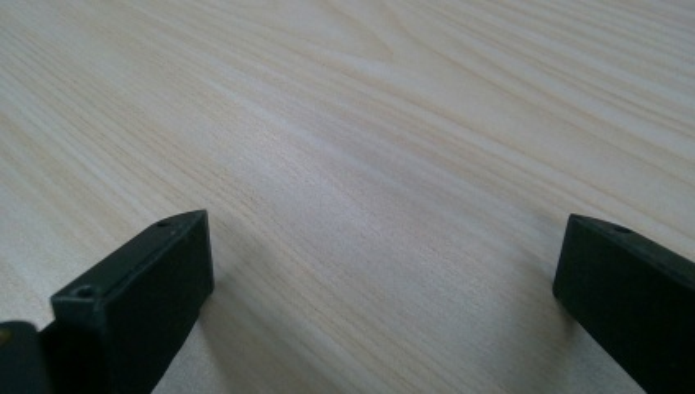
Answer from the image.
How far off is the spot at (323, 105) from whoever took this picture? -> 12.6 cm
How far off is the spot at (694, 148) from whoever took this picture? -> 11.8 cm
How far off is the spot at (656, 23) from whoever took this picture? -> 14.6 cm
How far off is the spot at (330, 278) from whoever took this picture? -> 9.9 cm
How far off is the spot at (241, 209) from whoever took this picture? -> 10.8 cm
